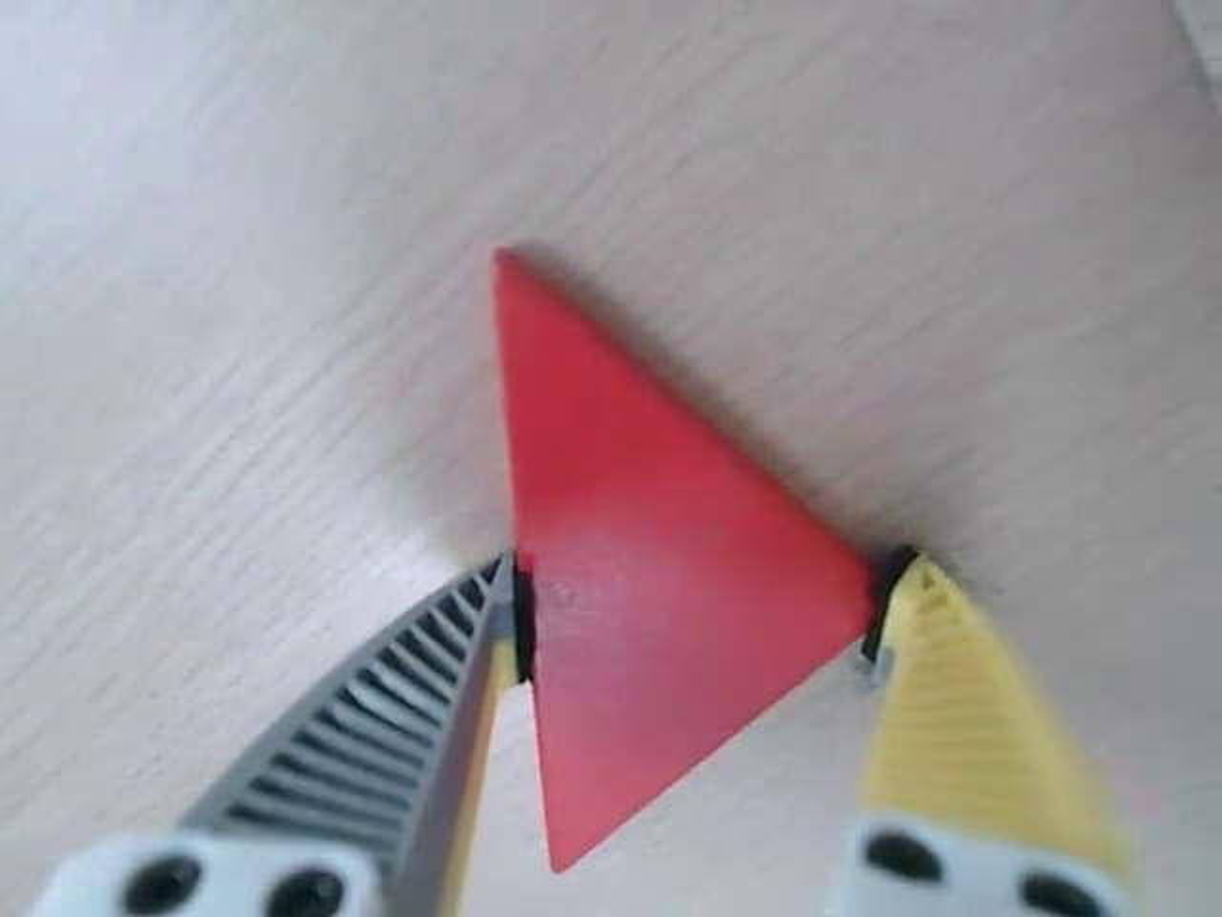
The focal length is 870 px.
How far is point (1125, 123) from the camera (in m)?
0.095
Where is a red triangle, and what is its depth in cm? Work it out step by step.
Location: (694, 593)
Endpoints: (522, 561), (830, 529)
Size in pixels = √((830 − 522)² + (561 − 529)²) = 310 px
Actual size ≈ 4.1 cm
Depth = focal length × actual size ÷ size in pixels = 870 × 4.1 ÷ 310 = 11.5 cm
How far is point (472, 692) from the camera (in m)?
0.097
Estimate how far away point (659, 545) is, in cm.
11.5
